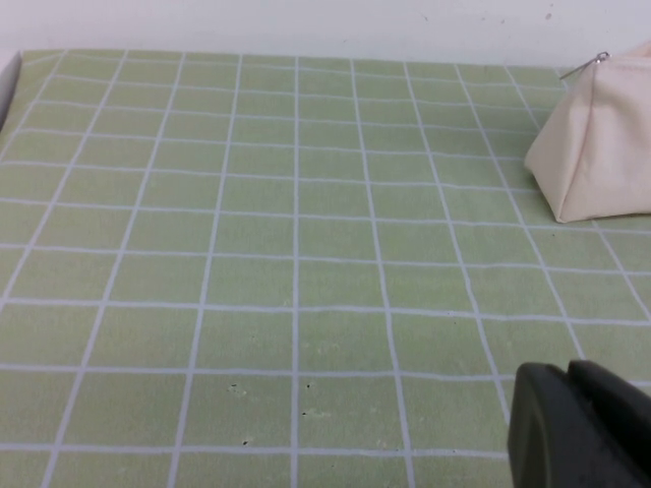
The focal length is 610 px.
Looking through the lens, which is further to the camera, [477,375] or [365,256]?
[365,256]

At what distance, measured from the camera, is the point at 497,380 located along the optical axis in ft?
1.01

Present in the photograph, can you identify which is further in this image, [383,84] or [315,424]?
[383,84]

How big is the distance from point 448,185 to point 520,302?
11.8 centimetres

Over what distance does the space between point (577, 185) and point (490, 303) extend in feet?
0.35

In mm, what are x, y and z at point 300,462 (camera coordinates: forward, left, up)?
(266, 9, -91)

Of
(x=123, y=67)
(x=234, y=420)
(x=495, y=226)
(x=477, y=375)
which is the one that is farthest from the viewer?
(x=123, y=67)

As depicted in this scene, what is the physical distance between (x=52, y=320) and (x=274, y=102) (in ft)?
0.90

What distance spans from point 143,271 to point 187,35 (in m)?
0.30

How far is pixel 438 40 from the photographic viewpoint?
0.59 metres

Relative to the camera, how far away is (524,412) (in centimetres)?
10.5

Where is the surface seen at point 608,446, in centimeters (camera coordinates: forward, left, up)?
(8.2, -3.8, -2.6)

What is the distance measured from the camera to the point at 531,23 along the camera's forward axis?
58.2 cm

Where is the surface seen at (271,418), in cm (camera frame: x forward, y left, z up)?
(28.2, 2.3, -7.6)

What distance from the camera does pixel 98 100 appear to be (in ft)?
1.62

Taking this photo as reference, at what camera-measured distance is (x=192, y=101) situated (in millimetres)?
504

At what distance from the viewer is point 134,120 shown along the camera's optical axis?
1.554 ft

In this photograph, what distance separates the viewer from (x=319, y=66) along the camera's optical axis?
573 mm

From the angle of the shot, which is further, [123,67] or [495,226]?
[123,67]

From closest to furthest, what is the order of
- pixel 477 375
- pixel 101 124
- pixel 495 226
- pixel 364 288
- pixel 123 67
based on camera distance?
pixel 477 375 < pixel 364 288 < pixel 495 226 < pixel 101 124 < pixel 123 67

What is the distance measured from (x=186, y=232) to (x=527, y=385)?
30.0 centimetres

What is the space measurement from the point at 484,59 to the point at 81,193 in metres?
0.40

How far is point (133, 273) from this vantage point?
13.63 inches
